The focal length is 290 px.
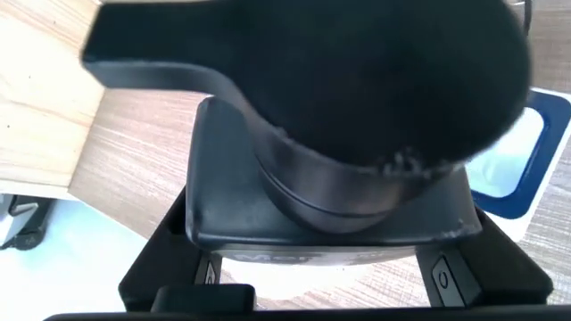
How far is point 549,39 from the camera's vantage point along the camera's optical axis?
24.7 centimetres

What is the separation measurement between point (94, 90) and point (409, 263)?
0.556 m

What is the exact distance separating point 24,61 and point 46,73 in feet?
0.095

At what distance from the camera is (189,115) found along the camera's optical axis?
41.3 cm

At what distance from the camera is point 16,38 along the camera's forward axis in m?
0.411

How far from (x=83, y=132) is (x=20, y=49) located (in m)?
0.146

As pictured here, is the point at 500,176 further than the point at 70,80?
No

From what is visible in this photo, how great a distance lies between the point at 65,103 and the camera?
480 millimetres

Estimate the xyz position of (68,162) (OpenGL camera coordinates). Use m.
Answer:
(-0.376, -0.005, -0.500)

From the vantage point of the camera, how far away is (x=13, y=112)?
0.429 m

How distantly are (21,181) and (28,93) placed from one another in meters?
0.140

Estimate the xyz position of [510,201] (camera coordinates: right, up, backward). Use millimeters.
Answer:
(180, -33, -230)

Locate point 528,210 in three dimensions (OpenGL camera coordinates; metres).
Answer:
(0.189, -0.040, -0.224)

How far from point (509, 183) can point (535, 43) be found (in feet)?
0.415

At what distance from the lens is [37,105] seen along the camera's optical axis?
1.477ft

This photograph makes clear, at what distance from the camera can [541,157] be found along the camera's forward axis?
0.751 feet

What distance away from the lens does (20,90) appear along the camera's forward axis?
1.406 feet

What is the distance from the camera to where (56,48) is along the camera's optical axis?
451 mm

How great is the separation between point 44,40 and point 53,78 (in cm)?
5.7

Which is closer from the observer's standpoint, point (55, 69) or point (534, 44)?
point (534, 44)
